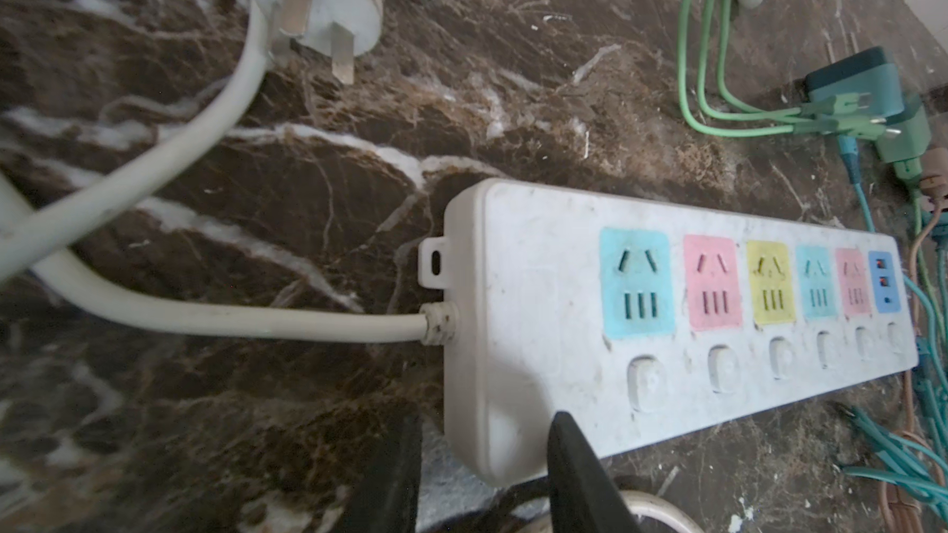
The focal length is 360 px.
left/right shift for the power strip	Right: 6.4 centimetres
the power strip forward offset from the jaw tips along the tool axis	3.6 centimetres
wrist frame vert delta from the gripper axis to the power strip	Up: 0.7 centimetres
